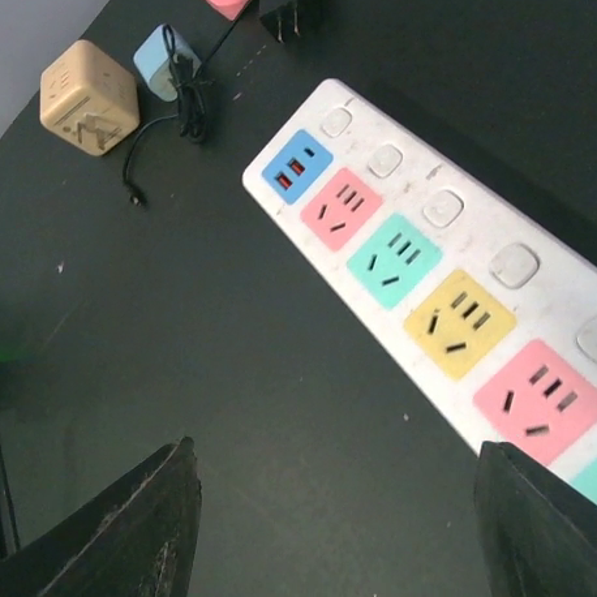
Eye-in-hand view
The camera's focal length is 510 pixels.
Q: Which way, left or right in the camera view, would the tan cube adapter need to slide to close the horizontal gap with the black plug?
A: Right
Q: Which direction word would guide someone correctly about where the black plug is relative to the tan cube adapter, left or right?
A: Right
Q: A curtain is raised over the photo from its bottom edge. Which of the black plug or the tan cube adapter gets covered first?
A: The tan cube adapter
